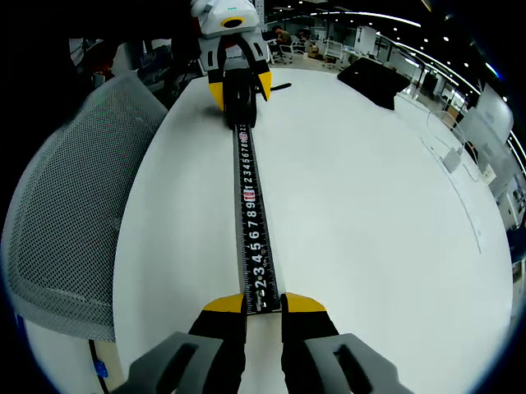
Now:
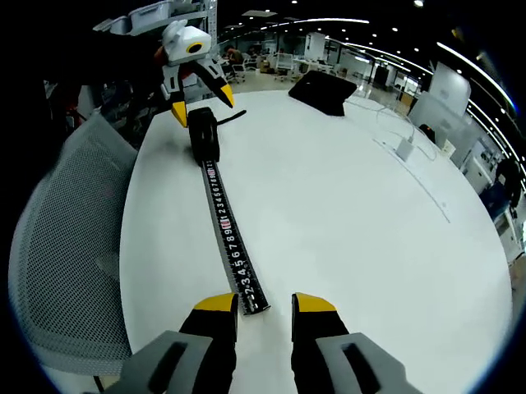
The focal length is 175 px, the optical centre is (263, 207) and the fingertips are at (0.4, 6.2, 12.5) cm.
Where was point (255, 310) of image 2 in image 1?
[262, 310]
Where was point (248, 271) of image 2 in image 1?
[265, 259]
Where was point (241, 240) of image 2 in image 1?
[264, 219]
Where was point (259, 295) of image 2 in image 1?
[271, 292]
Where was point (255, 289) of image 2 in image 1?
[268, 283]
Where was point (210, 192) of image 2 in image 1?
[238, 157]
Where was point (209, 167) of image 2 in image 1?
[242, 131]
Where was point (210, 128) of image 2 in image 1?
[248, 89]
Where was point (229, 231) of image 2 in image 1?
[252, 204]
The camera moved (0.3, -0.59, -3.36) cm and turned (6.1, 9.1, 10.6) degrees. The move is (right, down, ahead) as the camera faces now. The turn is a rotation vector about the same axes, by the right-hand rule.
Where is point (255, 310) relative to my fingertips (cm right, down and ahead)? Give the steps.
Match in image 1: (262, 310)
Lens distortion: too large to triangulate
Depth by eye ≈ 13.7 cm
Right of the camera ≈ -0.8 cm
Down from the camera ≈ 9.3 cm
From the fingertips = (right, down, depth) - fingertips = (-0.8, 9.3, 13.7) - (0.4, 6.2, 12.5) = (-1.2, 3.1, 1.2) cm
Between the fingers? no
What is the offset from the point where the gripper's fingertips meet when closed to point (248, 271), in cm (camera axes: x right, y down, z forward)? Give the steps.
Match in image 1: (265, 259)
Lens distortion: too large to triangulate
Depth by eye ≈ 16.2 cm
Right of the camera ≈ -1.5 cm
Down from the camera ≈ 6.2 cm
From the fingertips = (right, down, depth) - fingertips = (-1.5, 6.2, 16.2) - (0.4, 6.2, 12.5) = (-1.9, 0.0, 3.7) cm
Between the fingers? no
